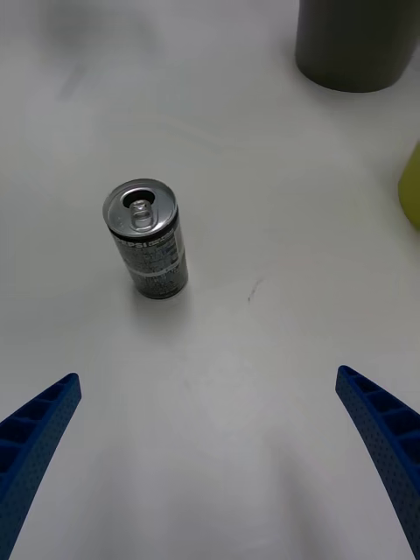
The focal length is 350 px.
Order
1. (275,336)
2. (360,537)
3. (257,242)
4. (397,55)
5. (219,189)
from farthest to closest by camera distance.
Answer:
(397,55), (219,189), (257,242), (275,336), (360,537)

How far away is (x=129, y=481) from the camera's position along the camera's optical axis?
0.787 ft

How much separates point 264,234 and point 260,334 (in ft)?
0.355

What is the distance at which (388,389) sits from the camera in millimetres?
276

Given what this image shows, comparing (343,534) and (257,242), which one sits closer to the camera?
(343,534)

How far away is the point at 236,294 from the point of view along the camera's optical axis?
0.314 metres

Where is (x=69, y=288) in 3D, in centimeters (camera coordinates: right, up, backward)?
(-12.6, -0.5, -31.5)

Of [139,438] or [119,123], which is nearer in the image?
[139,438]

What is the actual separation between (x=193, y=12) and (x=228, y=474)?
2.196 feet

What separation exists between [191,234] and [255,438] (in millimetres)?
194

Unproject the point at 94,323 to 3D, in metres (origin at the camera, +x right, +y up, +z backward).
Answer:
(-0.097, -0.035, -0.298)

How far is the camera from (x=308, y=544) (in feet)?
0.737

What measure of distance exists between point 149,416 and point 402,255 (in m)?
0.282

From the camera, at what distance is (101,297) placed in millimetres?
311

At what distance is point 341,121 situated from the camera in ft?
1.421

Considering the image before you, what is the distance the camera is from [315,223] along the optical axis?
356 mm

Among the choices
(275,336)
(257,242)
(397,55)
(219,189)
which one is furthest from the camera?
(397,55)

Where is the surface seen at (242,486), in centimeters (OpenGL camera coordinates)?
(2.6, -14.3, -24.0)

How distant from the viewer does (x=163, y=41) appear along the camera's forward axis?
52.2 cm

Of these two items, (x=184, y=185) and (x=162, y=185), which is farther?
(x=184, y=185)

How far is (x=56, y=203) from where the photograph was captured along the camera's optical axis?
36.7 centimetres

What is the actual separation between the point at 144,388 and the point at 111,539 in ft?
0.324

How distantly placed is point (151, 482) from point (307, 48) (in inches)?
20.87
